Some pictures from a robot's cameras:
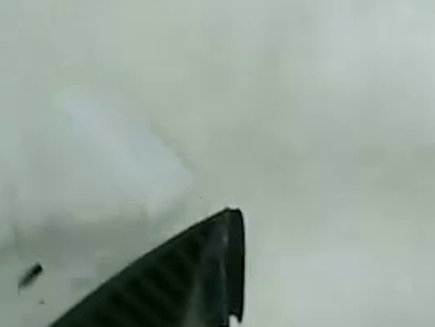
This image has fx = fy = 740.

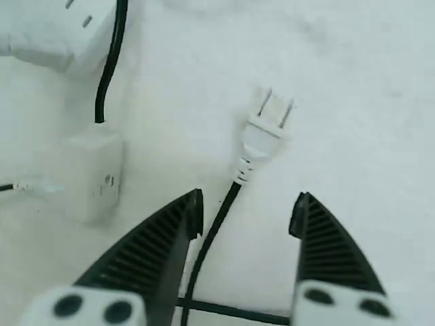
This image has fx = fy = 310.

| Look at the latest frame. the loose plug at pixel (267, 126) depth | 16.8 centimetres |
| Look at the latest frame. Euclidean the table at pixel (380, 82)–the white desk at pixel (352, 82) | 1.3 centimetres |
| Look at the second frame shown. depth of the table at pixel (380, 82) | 15.5 centimetres |
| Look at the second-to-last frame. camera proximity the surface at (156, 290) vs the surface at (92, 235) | the surface at (156, 290) |
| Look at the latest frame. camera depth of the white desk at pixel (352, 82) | 15.7 centimetres |
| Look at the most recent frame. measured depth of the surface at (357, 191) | 16.9 centimetres |
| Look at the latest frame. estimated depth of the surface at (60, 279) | 21.7 centimetres |
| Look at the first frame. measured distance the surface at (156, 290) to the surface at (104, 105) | 6.4 centimetres |
